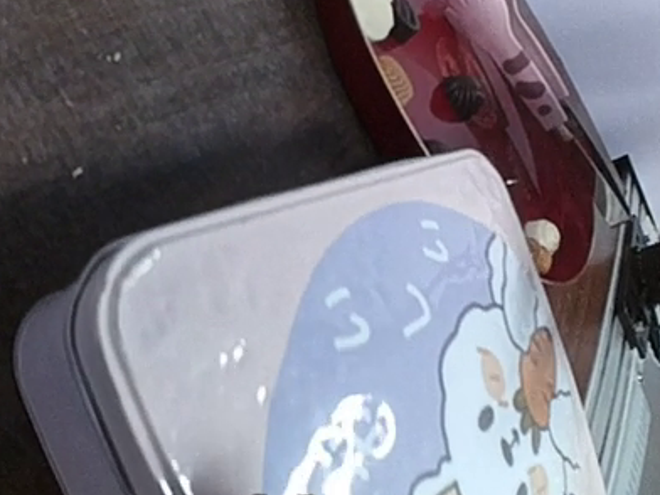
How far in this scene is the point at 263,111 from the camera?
0.224 meters

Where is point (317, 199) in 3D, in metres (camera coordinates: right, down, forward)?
(-0.003, -0.012, 0.138)

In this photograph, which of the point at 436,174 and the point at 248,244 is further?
the point at 436,174

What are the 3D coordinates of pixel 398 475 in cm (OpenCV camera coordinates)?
(1.6, 5.3, 12.4)

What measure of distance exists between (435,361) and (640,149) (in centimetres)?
67.6

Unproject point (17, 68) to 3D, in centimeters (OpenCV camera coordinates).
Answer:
(-9.6, -5.5, 15.0)

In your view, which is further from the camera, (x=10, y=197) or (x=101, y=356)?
(x=10, y=197)

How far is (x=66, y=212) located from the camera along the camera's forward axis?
0.497ft

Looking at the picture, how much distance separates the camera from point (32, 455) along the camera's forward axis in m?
0.125

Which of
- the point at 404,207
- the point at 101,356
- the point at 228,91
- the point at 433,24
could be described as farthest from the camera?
the point at 433,24

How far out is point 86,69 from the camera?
16.9 cm

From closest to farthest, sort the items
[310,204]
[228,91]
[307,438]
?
[307,438] → [310,204] → [228,91]

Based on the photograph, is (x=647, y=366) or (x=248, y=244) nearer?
(x=248, y=244)

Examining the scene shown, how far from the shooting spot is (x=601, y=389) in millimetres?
404

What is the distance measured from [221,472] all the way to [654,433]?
0.530 meters

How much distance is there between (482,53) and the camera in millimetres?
388

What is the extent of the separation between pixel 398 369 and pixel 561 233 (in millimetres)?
309

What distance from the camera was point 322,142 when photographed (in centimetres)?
24.5

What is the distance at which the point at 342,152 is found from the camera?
25.2 centimetres

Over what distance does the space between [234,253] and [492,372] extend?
0.094 m

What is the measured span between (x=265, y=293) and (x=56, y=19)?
5.00 inches

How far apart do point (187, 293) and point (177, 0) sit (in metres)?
0.155

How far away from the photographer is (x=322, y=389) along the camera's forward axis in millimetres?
117
